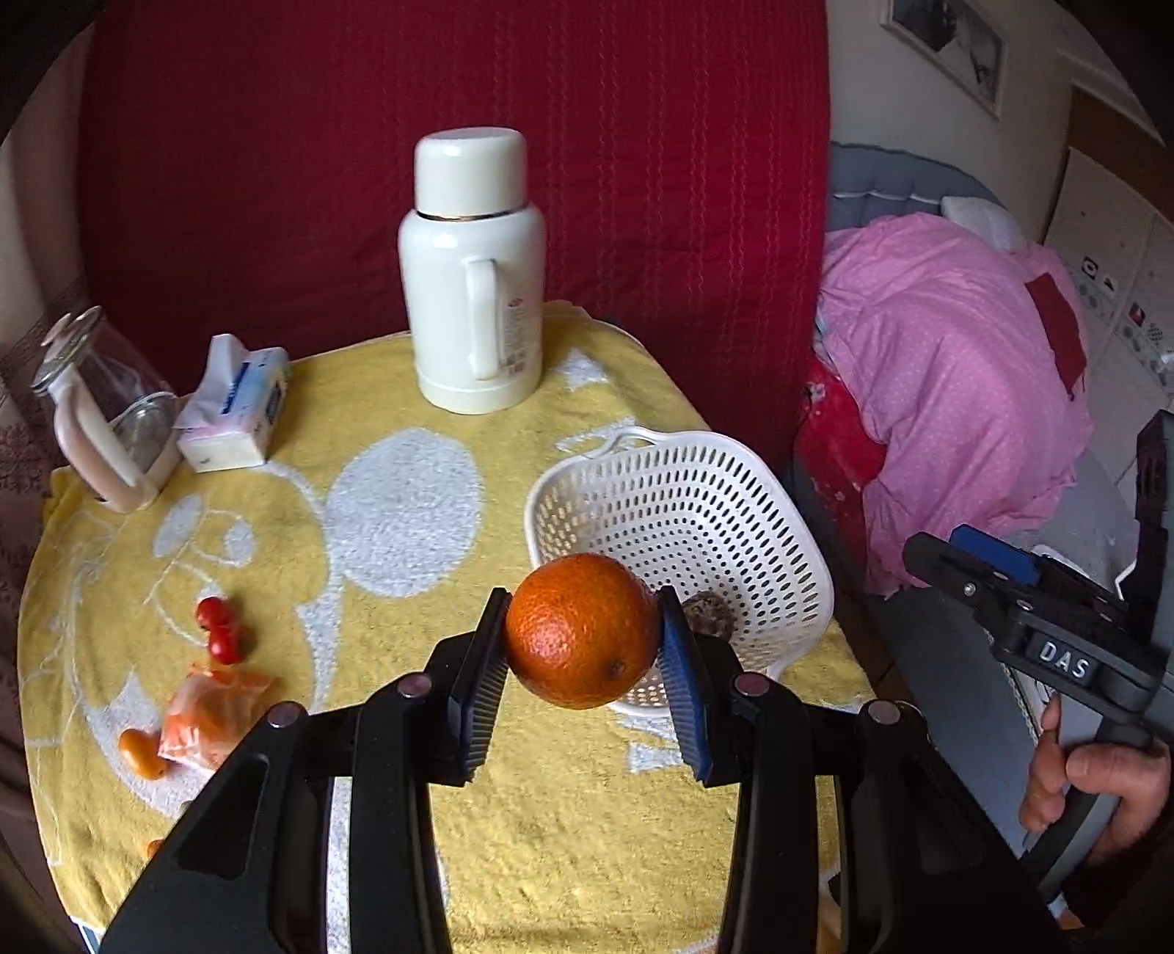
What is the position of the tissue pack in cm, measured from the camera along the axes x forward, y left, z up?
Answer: [31.1, 32.1, 5.5]
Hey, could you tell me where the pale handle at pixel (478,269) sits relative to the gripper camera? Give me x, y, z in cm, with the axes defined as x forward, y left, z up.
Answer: [28.2, 7.2, 14.8]
